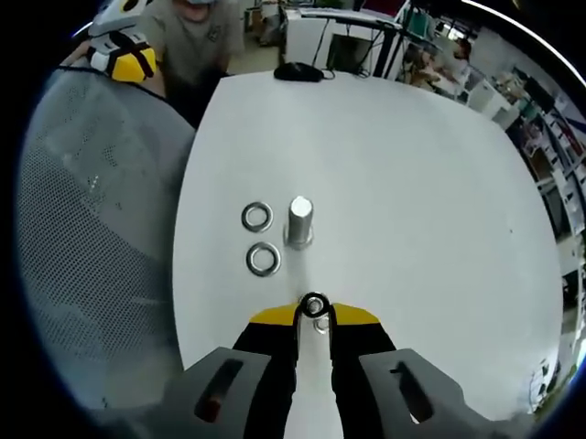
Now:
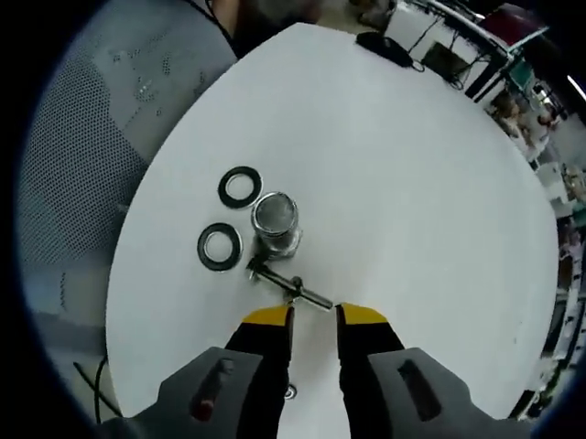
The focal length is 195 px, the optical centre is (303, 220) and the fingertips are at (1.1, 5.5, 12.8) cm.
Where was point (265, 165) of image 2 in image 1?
[264, 192]
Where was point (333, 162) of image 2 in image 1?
[306, 173]
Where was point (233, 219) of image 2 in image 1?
[263, 238]
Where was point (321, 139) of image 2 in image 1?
[291, 162]
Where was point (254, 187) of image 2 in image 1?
[266, 213]
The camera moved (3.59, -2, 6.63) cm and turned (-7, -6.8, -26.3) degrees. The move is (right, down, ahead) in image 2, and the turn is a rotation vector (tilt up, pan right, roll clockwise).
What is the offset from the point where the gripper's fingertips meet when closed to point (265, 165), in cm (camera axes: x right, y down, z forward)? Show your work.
Same point in image 1: (264, 192)
Lens distortion: small
With the camera's turn undone = (264, 192) rotated by (7, 6.8, 26.3) degrees = (308, 159)
Shift in x = 308 - 265 = 43 px
Pixels from centre = 308 - 303 = 5 px
Depth = (focal length · move right - pixels from centre · move ahead) / shift = (195 · 3.59 - 5 · 6.63) / 43 = (700.05 - 33.15) / 43 = 666.9 / 43 = 15.5 cm
Right of the camera ≈ -3.2 cm
Down from the camera ≈ -4.6 cm
Offset = (right, down, depth) - fingertips = (-3.2, -4.6, 15.5) - (1.1, 5.5, 12.8) = (-4.3, -10.1, 2.7) cm
Between the fingers? no
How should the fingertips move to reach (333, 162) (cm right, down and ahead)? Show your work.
Same point in image 1: (306, 173)
Lens distortion: small
With the camera's turn undone = (306, 173) rotated by (7, 6.8, 26.3) degrees = (356, 159)
Shift in x = 356 - 333 = 23 px
Pixels from centre = 356 - 303 = 53 px
Depth = (focal length · move right - pixels from centre · move ahead) / shift = (195 · 3.59 - 53 · 6.63) / 23 = (700.05 - 351.39) / 23 = 348.66 / 23 = 15.2 cm
Right of the camera ≈ 2.4 cm
Down from the camera ≈ -4.8 cm
Offset = (right, down, depth) - fingertips = (2.4, -4.8, 15.2) - (1.1, 5.5, 12.8) = (1.3, -10.3, 2.4) cm
Between the fingers? no
